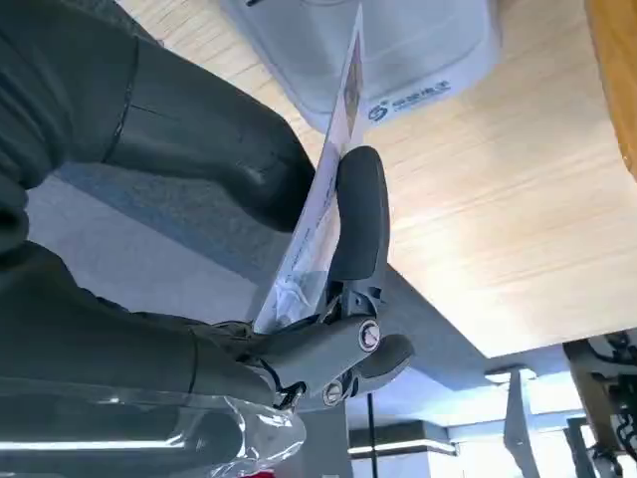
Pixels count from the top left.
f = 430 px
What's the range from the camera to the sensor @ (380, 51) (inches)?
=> around 6.4 in
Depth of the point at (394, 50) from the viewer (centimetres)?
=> around 16.2 cm
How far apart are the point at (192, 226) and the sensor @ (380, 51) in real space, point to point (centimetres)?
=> around 147.8 cm
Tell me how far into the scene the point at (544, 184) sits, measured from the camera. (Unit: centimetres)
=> around 27.8 cm
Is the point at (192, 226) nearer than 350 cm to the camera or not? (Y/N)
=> Y
